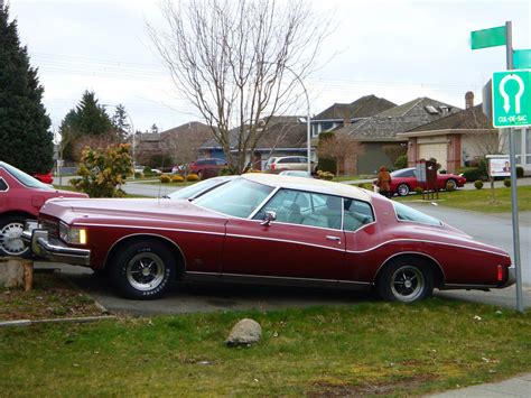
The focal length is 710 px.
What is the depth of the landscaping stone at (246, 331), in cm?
641.6
